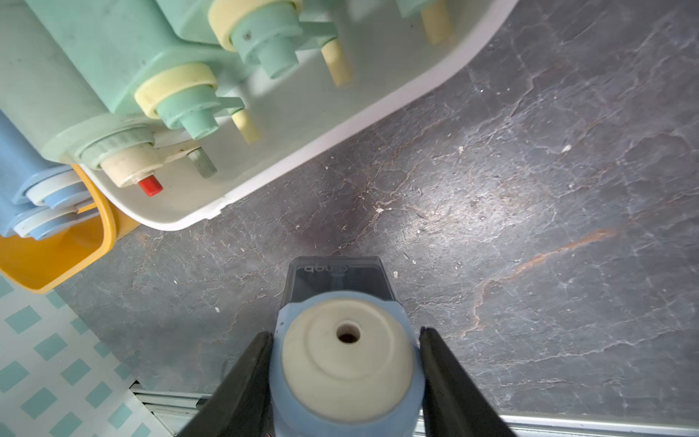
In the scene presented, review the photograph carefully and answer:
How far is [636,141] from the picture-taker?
0.13m

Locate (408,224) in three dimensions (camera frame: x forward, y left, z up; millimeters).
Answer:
(180, -42, -3)

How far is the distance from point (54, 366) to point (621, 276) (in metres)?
0.76

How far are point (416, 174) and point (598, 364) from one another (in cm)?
19.1

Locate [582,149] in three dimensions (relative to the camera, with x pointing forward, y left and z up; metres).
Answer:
(0.134, -0.125, 0.035)

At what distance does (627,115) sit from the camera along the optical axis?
0.404ft

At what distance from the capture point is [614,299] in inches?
6.49

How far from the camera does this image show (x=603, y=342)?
17.9 cm

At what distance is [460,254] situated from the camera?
18.0 cm

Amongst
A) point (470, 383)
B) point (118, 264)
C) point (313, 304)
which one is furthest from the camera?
point (118, 264)

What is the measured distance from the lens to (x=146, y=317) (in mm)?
353

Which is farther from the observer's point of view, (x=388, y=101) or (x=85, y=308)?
(x=85, y=308)

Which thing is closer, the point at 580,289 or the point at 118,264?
the point at 580,289

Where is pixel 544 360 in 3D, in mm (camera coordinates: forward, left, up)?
(199, -153, -104)

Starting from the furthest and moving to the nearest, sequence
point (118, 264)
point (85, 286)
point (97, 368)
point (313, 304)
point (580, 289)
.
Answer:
point (97, 368), point (85, 286), point (118, 264), point (580, 289), point (313, 304)

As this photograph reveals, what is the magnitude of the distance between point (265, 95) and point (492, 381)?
0.29 m

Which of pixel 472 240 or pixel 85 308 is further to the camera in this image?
pixel 85 308

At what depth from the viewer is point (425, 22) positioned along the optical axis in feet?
0.38

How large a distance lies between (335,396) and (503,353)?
19.4 centimetres

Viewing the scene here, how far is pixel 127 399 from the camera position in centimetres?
50.0

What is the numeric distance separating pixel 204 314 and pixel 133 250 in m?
0.11

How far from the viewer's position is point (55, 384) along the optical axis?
419 millimetres

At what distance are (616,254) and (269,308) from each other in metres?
0.28
